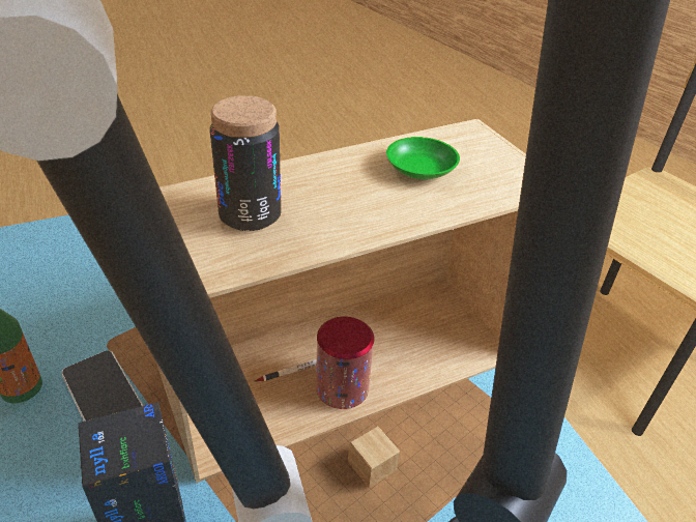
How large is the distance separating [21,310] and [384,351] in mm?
571

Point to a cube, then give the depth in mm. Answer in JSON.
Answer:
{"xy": [373, 456], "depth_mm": 747}

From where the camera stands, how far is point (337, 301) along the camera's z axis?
970 mm

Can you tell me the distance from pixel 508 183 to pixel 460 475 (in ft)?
1.198

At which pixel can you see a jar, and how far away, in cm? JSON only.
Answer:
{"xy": [247, 162], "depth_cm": 59.5}

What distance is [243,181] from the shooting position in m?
0.609

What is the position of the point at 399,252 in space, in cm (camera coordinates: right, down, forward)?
(7.9, -1.4, 96.5)

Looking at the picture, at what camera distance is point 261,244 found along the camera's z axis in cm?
63.9

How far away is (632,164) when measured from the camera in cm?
267.9

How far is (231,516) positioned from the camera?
726mm

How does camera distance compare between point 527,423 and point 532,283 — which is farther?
point 527,423

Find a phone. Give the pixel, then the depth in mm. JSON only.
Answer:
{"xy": [99, 386], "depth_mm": 847}

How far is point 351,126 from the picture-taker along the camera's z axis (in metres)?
2.825

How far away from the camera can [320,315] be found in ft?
3.186

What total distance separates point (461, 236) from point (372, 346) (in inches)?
11.00

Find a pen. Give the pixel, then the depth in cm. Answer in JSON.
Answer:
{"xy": [287, 371], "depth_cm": 88.0}

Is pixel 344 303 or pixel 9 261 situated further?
pixel 9 261

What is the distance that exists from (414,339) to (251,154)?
0.463 metres

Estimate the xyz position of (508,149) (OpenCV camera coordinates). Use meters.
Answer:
(0.206, -0.144, 0.812)

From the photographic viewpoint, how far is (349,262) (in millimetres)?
928

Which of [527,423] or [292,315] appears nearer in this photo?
[527,423]
